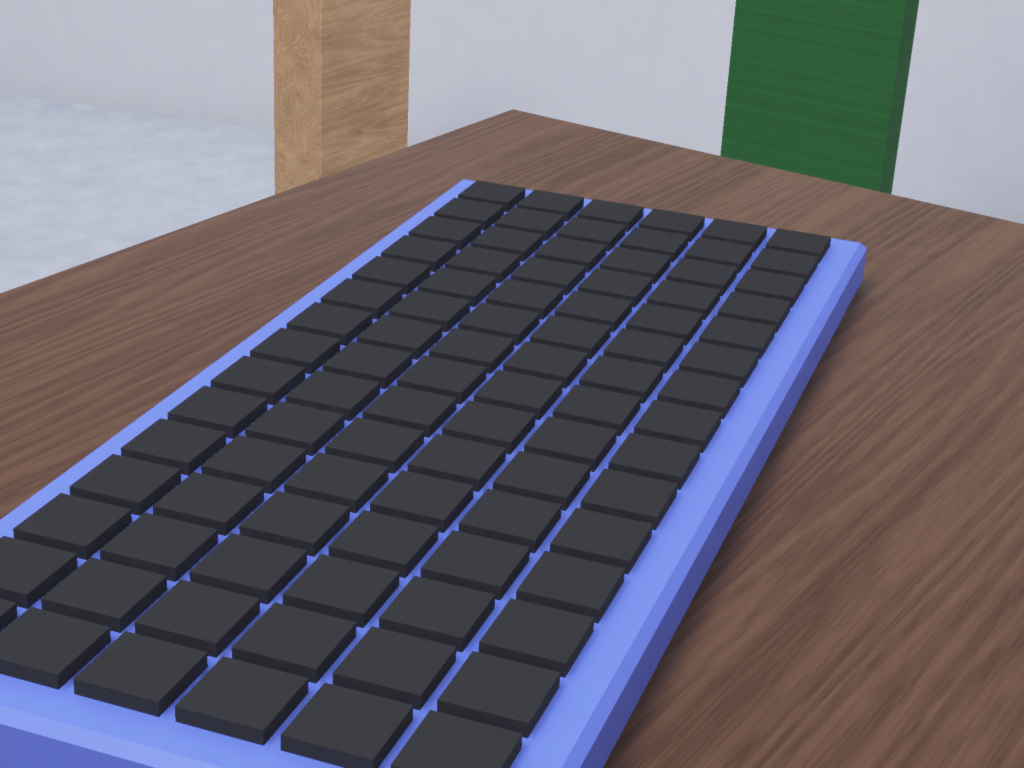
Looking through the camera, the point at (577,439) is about 37.7 cm away.
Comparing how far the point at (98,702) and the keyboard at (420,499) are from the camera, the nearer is the point at (98,702).
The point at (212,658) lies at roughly 29.9 cm from the camera.
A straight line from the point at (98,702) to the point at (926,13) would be 329.6 cm long.
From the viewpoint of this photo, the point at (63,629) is 30.0 cm away.
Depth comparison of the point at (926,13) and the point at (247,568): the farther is the point at (926,13).
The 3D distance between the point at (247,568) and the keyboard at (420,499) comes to 4.3 cm.
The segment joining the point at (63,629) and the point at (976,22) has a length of 328.5 cm.
